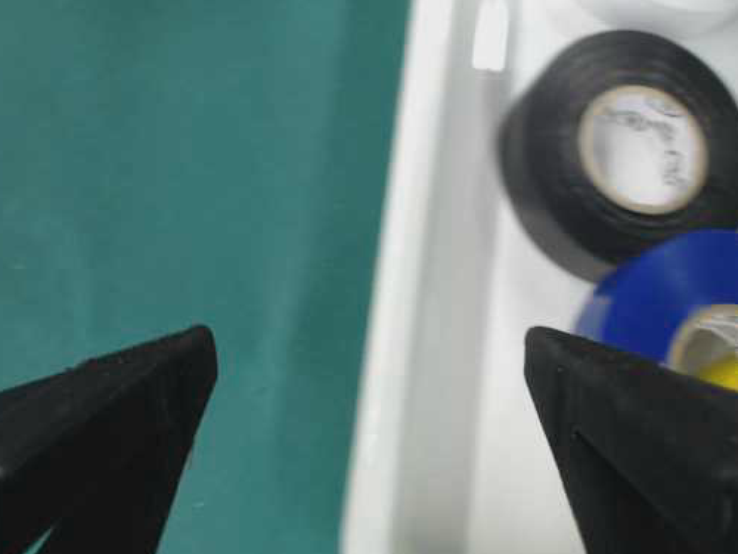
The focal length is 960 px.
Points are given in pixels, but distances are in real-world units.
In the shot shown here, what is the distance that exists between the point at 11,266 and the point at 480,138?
132mm

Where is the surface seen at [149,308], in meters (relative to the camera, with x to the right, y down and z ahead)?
(-0.056, 0.008, 0.245)

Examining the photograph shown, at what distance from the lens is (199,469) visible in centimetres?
23.9

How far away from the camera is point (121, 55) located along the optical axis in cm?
25.9

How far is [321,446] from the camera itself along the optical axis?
247 millimetres

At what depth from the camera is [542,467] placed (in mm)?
260

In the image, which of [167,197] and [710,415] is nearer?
[710,415]

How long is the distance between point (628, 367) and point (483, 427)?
0.138 m

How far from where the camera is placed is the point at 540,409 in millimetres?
150

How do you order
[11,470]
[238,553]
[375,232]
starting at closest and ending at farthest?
[11,470] < [238,553] < [375,232]

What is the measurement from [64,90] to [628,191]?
161mm

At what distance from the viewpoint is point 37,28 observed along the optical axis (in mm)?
255

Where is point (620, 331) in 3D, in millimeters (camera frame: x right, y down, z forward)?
(61, 13, 233)

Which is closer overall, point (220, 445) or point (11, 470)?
point (11, 470)

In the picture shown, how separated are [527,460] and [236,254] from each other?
96 millimetres

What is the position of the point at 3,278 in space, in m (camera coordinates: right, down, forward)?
(-0.090, 0.000, 0.238)

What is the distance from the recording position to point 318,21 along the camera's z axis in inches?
10.83

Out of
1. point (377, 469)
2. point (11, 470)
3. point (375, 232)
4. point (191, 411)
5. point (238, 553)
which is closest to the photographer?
point (11, 470)

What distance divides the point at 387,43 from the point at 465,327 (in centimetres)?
8.5

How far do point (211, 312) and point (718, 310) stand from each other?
12.9cm

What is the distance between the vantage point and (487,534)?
0.824 ft

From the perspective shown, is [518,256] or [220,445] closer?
[220,445]

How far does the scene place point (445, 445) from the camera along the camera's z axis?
253mm
